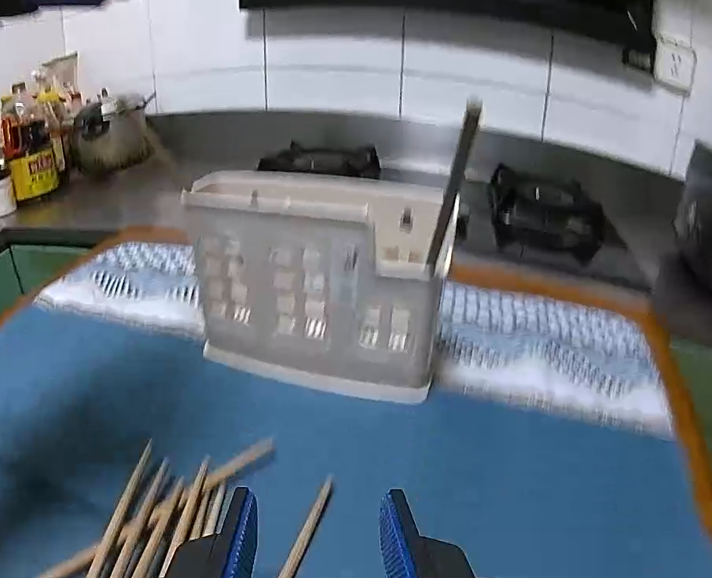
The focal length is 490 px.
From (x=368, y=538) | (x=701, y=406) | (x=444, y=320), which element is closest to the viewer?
(x=368, y=538)

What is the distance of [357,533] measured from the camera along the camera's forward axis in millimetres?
249

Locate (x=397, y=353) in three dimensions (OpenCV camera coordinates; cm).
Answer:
(3.0, 4.6, 34.4)

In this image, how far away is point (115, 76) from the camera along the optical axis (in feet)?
3.803

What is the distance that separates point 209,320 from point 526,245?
1.747 feet

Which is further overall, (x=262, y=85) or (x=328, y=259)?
(x=262, y=85)

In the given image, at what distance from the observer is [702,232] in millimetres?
665

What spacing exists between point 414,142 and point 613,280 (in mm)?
579

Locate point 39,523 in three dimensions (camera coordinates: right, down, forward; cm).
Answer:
(-20.7, 14.5, 23.8)

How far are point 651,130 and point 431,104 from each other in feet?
1.705

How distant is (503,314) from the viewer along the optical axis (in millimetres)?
473

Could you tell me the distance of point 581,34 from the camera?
83.4 cm

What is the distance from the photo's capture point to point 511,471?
29.8 centimetres

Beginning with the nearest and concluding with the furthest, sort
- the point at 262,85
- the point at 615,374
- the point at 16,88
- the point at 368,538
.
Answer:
the point at 368,538, the point at 615,374, the point at 16,88, the point at 262,85

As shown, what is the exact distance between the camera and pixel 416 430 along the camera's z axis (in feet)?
1.081

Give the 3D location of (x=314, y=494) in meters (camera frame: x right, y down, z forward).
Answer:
(-0.024, 0.125, 0.275)

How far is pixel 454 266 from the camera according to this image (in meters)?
0.599

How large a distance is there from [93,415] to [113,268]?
0.270 meters

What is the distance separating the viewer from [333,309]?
1.104ft

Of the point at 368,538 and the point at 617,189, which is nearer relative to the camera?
the point at 368,538

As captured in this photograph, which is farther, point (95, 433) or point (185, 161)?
point (185, 161)

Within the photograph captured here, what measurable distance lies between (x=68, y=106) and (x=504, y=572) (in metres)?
1.442

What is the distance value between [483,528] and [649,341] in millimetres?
341
